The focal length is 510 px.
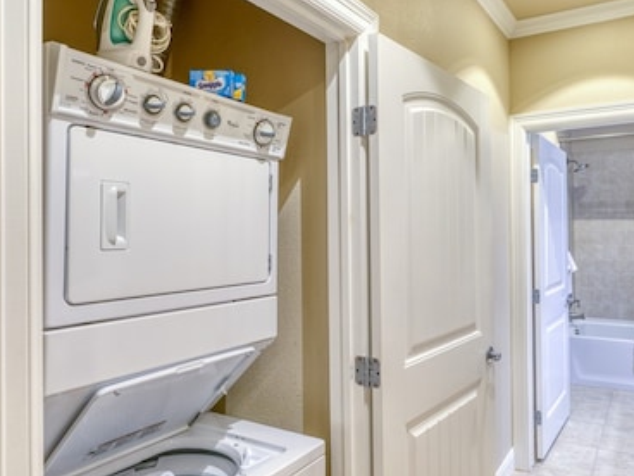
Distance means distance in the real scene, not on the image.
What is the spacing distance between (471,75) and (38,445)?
6.97 feet

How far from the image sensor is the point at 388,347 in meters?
1.46

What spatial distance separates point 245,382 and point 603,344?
3718mm

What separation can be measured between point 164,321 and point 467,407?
125 centimetres

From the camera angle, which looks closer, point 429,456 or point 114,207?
point 114,207

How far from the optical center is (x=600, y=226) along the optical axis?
4636 mm

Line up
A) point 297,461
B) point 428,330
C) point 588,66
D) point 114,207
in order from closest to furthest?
point 114,207
point 297,461
point 428,330
point 588,66

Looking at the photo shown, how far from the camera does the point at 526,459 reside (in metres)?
2.78

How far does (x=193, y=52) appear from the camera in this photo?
179 cm

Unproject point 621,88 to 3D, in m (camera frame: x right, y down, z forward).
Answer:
(1.57, -0.77, 2.39)

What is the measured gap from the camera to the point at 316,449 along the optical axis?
136 centimetres

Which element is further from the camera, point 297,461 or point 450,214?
point 450,214

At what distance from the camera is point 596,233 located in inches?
183

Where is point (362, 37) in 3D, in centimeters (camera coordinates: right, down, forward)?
(14, -58, 145)

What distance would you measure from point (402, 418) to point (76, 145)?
112 cm

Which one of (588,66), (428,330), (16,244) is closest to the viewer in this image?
(16,244)

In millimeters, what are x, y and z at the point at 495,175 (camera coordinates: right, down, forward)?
(949, -333, 2562)

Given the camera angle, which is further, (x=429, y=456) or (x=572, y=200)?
(x=572, y=200)

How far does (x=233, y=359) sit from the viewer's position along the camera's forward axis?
1.35 metres

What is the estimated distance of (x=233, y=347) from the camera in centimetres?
131

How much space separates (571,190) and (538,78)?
256 centimetres

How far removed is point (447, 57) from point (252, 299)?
1.33m

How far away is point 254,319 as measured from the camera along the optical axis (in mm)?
1363
